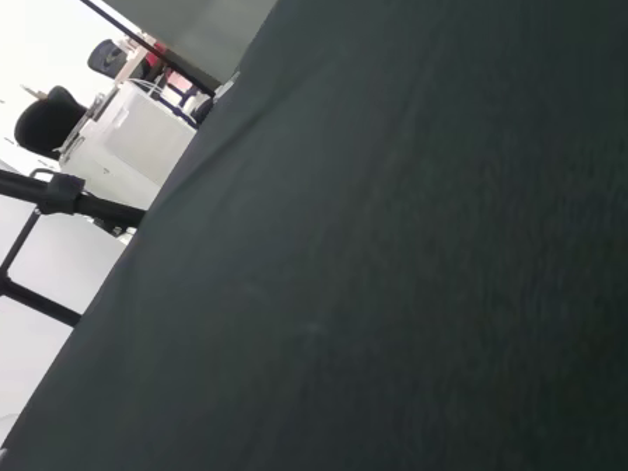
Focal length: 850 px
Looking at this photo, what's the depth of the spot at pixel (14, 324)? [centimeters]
Maybe 242.9 centimeters.
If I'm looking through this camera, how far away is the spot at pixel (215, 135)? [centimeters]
Estimated at 74.5 centimeters.
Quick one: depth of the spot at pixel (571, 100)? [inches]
I'd estimate 9.3 inches.
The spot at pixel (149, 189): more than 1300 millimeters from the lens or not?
yes
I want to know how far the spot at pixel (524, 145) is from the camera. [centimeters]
Roughly 24.3 centimeters.
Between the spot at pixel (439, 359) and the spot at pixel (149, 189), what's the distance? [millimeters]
That's roughly 2777 millimeters.
